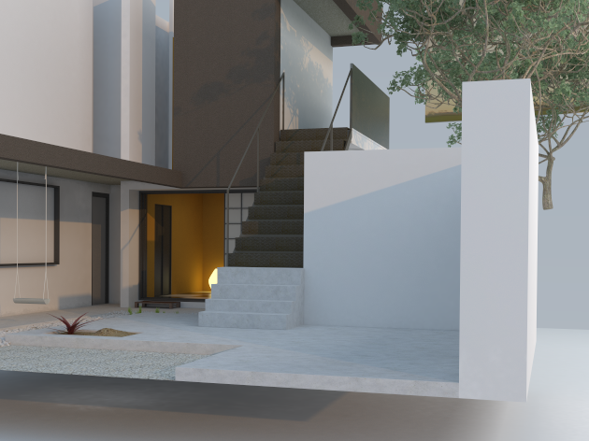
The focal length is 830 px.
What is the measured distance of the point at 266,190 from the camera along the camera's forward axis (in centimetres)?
1240

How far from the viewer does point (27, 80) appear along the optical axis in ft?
42.2

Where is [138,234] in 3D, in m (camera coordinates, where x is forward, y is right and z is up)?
(14.56, -2.75, -0.24)

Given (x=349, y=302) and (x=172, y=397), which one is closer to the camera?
(x=172, y=397)

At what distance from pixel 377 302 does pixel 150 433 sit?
12.4 feet

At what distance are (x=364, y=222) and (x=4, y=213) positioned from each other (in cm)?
548

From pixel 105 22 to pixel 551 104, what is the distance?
953 cm

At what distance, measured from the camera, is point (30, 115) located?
12934 millimetres

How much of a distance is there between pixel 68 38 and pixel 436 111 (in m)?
13.4

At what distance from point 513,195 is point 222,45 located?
8.34 m

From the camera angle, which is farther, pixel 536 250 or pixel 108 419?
pixel 536 250

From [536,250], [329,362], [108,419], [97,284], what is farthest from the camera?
[97,284]

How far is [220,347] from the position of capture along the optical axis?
845cm

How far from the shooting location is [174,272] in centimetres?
1592

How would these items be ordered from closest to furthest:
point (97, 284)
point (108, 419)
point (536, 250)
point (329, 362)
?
point (329, 362), point (108, 419), point (536, 250), point (97, 284)

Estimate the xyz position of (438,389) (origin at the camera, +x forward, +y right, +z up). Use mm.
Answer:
(6175, 1089, -1272)

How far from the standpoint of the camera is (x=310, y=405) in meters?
9.06

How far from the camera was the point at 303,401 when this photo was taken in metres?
9.34

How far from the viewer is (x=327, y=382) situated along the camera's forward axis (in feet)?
21.1

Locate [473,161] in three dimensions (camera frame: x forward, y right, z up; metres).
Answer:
(6.16, 1.33, 0.44)

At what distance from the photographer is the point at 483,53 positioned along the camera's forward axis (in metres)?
11.1

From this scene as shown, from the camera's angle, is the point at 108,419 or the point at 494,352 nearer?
the point at 494,352

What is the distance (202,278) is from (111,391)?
24.4 feet
